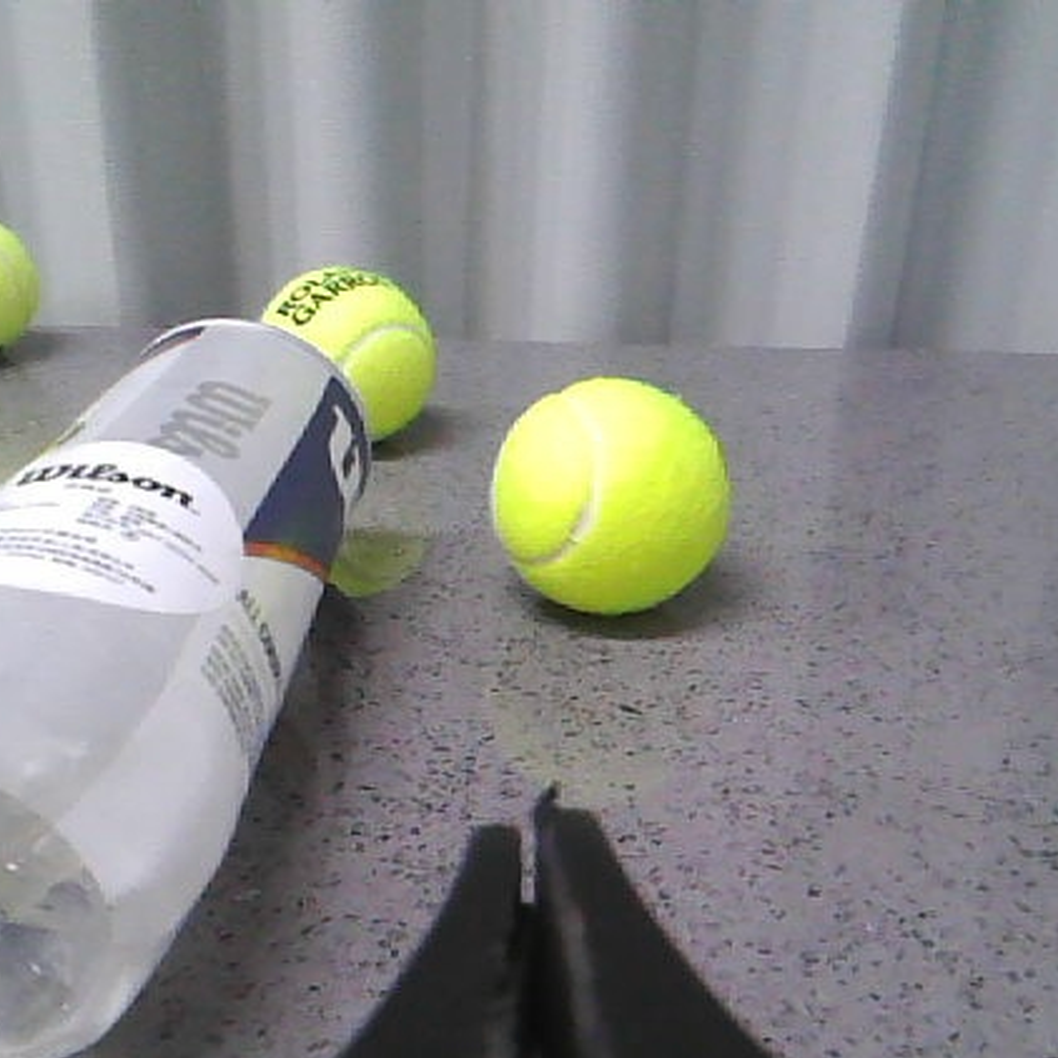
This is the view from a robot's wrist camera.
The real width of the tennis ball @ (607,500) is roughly 6.5 cm.
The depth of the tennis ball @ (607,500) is 32.4 cm.
